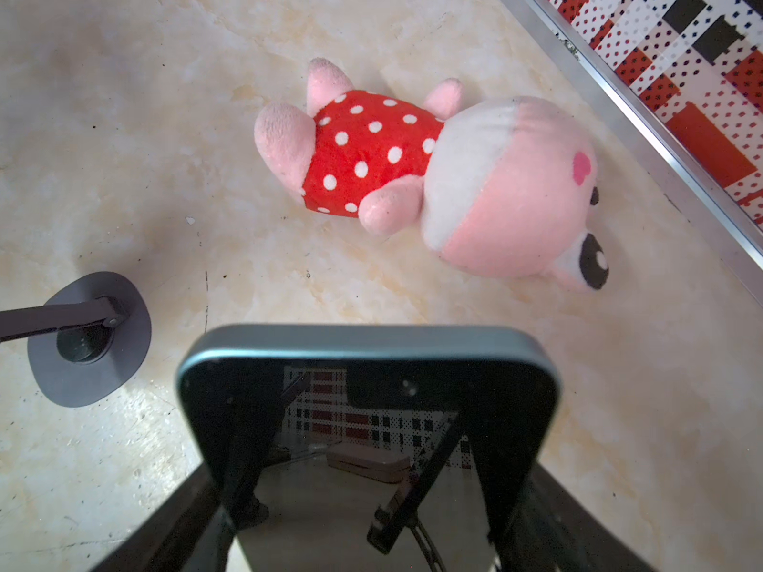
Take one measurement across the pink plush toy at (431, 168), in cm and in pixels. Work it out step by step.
True size: about 17.5 cm
Opposite edges: (255, 128), (590, 205)
Size in the image = sqrt((590 - 255)^2 + (205 - 128)^2) = 344 px
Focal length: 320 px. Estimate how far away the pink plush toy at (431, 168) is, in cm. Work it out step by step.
Depth = focal length * true size / size in the image = 320 * 17.5 / 344 = 16.3 cm
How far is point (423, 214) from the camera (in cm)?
17.5
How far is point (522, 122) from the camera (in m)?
0.156
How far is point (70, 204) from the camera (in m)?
0.249
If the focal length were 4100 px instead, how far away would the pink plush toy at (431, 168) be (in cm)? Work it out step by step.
Depth = focal length * true size / size in the image = 4100 * 17.5 / 344 = 208.6 cm
